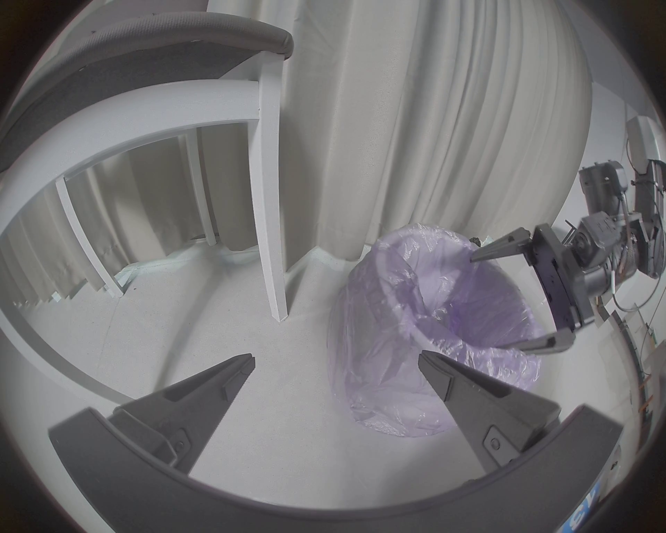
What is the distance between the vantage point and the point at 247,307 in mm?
390

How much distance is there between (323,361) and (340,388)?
0.060 meters

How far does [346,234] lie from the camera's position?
48.0 cm

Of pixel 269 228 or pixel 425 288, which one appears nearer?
pixel 269 228

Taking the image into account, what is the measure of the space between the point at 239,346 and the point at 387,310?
1.031 ft

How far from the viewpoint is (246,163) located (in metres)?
0.341

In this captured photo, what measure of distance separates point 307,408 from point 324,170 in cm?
50.0

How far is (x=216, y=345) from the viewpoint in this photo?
1.021ft

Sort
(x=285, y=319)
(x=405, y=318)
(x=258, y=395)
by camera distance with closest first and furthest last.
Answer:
1. (x=405, y=318)
2. (x=258, y=395)
3. (x=285, y=319)

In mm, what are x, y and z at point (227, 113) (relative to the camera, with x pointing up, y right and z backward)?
(130, -88, -109)

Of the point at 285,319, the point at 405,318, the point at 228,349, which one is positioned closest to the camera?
the point at 405,318

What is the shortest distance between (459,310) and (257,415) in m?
0.394

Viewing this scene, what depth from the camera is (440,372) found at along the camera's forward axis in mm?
67

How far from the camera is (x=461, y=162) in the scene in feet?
1.523

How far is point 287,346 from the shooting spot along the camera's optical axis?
1.125ft

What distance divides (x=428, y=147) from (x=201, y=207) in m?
0.622

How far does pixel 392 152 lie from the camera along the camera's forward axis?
16.30 inches

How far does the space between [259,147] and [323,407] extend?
1.274ft

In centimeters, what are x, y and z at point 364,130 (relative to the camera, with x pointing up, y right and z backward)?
(28.7, 6.9, -31.8)

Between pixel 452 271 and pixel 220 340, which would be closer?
pixel 452 271

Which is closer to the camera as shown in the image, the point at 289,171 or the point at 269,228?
the point at 269,228

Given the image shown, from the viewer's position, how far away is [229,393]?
0.067 m

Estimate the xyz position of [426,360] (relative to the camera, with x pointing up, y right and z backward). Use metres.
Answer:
(-0.049, 0.049, -0.081)
